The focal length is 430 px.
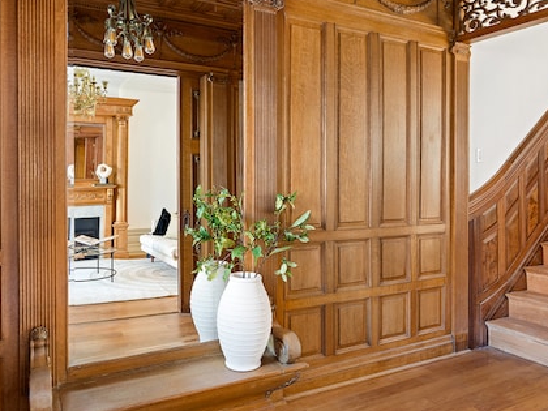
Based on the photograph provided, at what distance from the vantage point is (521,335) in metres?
3.38

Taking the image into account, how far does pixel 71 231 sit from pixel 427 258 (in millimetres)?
2465

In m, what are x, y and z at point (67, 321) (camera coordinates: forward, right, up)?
(2.08, -1.00, -0.56)

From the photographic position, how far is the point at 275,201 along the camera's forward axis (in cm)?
256

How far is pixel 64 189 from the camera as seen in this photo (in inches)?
80.2

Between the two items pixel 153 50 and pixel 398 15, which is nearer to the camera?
pixel 153 50

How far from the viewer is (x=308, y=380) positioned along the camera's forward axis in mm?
2771

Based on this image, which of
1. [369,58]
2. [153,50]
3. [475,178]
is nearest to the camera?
[153,50]

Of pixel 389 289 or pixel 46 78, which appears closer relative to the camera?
pixel 46 78

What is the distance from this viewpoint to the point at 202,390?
6.93 ft

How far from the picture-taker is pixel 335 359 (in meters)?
2.90

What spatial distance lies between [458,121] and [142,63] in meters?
2.38

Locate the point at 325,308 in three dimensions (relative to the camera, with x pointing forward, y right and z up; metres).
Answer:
(2.85, 0.33, -0.66)

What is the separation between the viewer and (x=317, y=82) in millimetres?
2727

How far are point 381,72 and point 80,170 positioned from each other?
2058mm

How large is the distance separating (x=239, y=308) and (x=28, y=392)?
3.41 ft

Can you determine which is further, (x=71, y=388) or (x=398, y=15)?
(x=398, y=15)

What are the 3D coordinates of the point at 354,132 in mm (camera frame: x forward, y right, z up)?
(2885, 530, 488)

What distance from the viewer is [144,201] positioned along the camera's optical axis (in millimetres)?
2406

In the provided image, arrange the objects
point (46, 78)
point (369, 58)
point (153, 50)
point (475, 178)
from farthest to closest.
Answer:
point (475, 178)
point (369, 58)
point (153, 50)
point (46, 78)

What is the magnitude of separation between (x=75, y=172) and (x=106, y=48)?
0.69 m

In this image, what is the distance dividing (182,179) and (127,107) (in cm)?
51

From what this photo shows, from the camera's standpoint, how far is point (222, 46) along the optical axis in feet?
8.36
